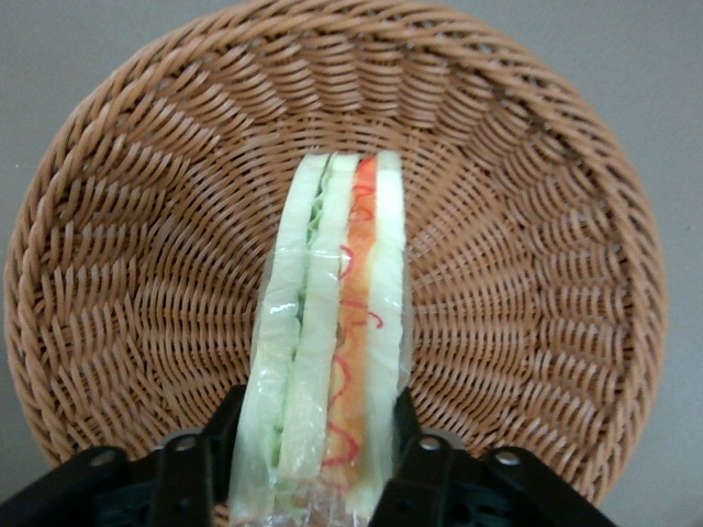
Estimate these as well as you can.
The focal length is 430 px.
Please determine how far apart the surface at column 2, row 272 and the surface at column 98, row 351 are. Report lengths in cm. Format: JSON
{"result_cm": 8.0}

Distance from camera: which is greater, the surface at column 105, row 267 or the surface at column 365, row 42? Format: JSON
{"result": "surface at column 105, row 267"}

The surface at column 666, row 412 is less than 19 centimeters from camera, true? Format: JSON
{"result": false}

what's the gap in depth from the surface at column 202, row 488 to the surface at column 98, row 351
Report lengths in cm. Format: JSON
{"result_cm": 12.4}

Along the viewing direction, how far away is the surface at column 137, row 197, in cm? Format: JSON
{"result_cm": 20.6}

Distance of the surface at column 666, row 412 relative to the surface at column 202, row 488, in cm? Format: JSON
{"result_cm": 28.0}

